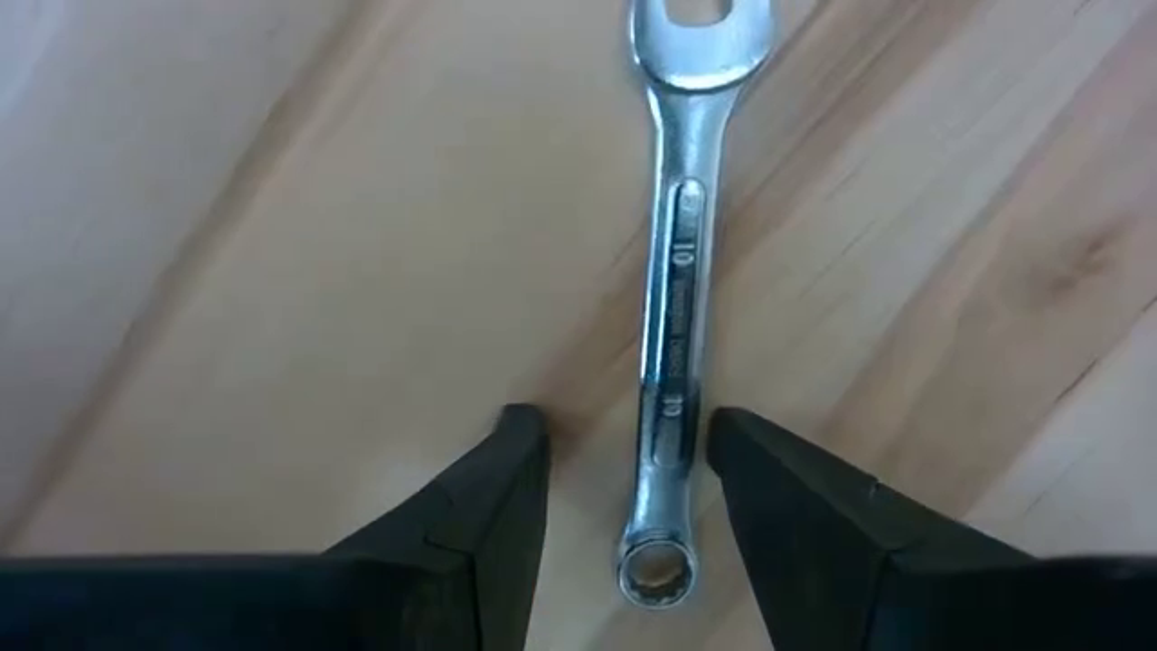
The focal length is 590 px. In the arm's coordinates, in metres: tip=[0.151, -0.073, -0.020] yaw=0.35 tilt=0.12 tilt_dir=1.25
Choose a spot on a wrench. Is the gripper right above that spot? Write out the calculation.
Wrench: pixel (667, 310)
Where the gripper would land: (637, 433)
Offset right in the picture ≈ 0.002 m
Offset up in the picture ≈ 0.026 m
Picture right, in the arm's axes = (cos(yaw), sin(yaw)) = (cos(0.35), sin(0.35)) = (0.939, 0.343)
Picture up, in the arm's axes = (-sin(yaw), cos(yaw)) = (-0.343, 0.939)
Move = offset right · picture right + offset up · picture up = 0.002 · (0.939, 0.343) + 0.026 · (-0.343, 0.939) = (-0.007, 0.025) m
Target = tip + move = (0.151, -0.073) + (-0.007, 0.025) = (0.144, -0.048) m
Length of the move = √((-0.007)² + 0.025²) = 0.026 m
Lined up (within 0.02 m)? 0.026 ≥ 0.02, so no
